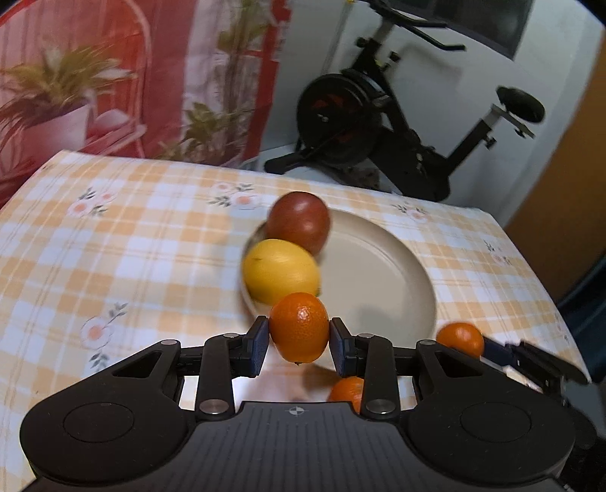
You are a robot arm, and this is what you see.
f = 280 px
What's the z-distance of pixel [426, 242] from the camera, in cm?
~37.4 cm.
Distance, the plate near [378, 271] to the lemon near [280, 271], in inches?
~5.3 in.
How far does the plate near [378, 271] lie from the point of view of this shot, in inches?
~11.8 in.
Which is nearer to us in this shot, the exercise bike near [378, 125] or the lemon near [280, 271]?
The lemon.
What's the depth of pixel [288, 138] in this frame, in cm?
~151.3 cm.
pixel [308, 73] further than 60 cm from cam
Yes.
